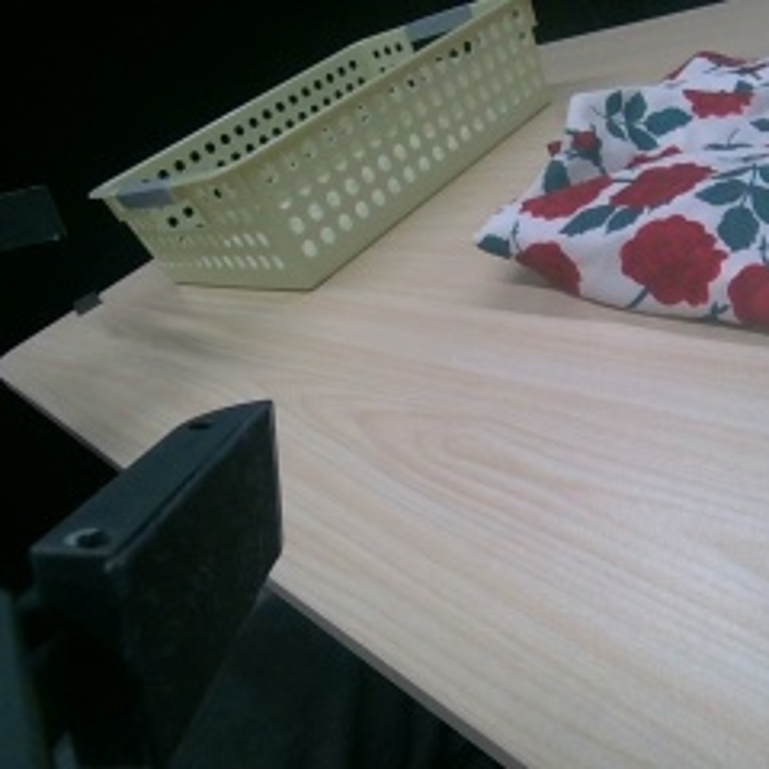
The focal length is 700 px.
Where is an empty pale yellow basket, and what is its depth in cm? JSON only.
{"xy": [325, 136], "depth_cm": 40.4}
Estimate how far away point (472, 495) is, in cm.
21.9
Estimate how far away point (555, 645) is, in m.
0.165
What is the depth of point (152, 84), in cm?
109.9
